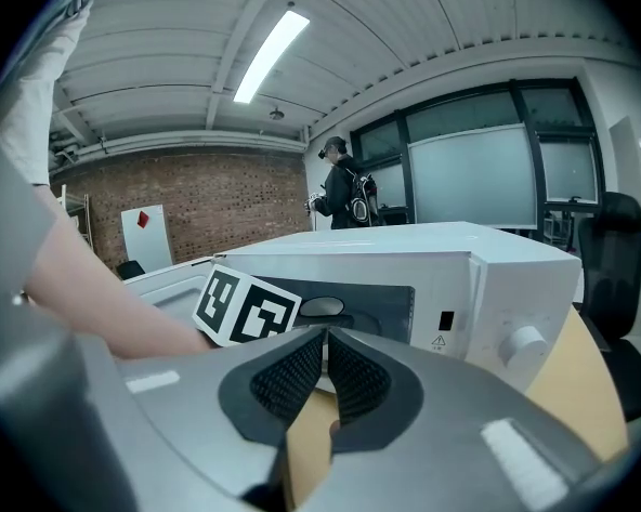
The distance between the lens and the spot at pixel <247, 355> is 0.07 m.
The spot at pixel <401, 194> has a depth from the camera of 2.28 m.
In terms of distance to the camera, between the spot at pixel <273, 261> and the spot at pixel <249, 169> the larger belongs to the spot at pixel <249, 169>.
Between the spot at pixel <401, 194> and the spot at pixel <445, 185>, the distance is 0.67 m.
